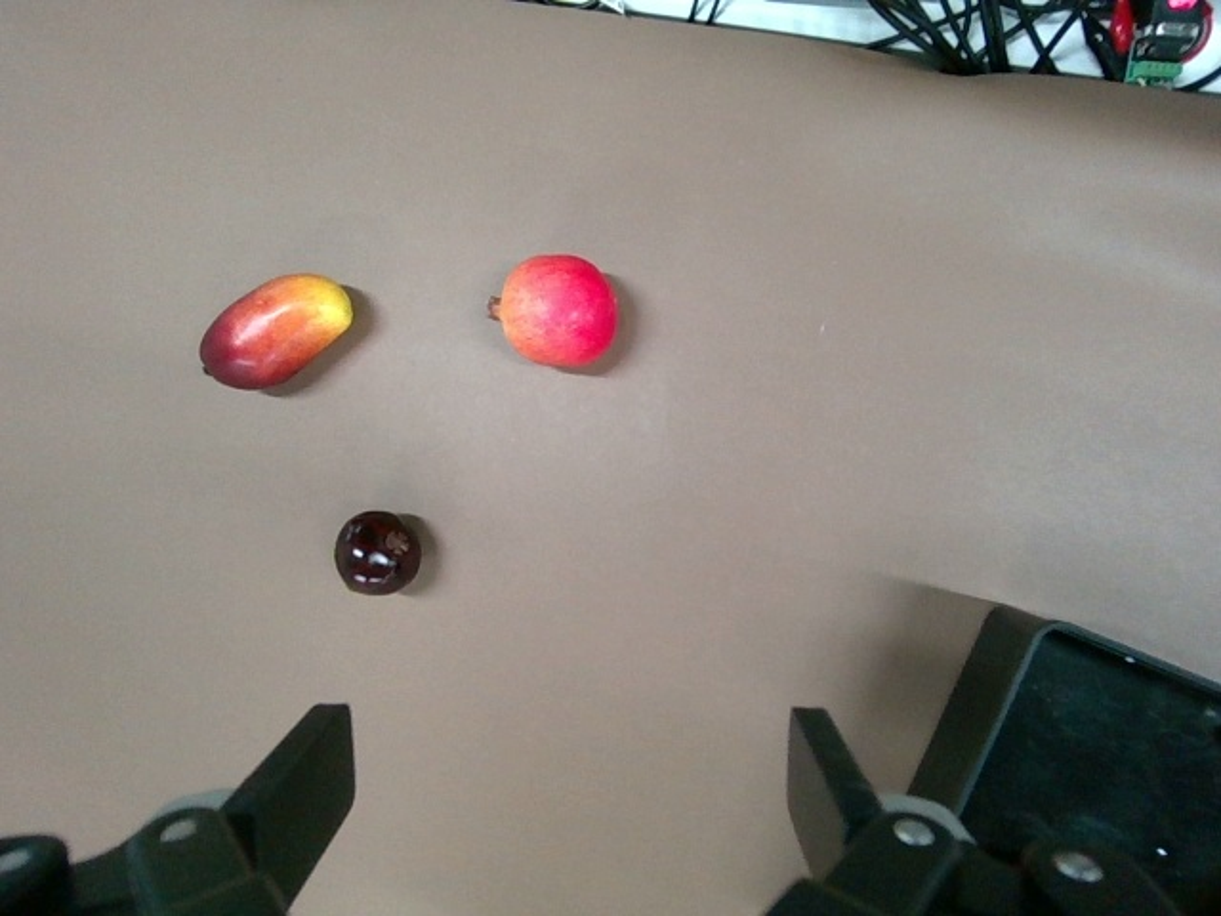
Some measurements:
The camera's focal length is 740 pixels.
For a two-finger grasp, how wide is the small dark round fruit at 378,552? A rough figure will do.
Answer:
About 6 cm
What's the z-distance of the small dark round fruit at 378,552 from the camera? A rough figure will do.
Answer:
About 51 cm
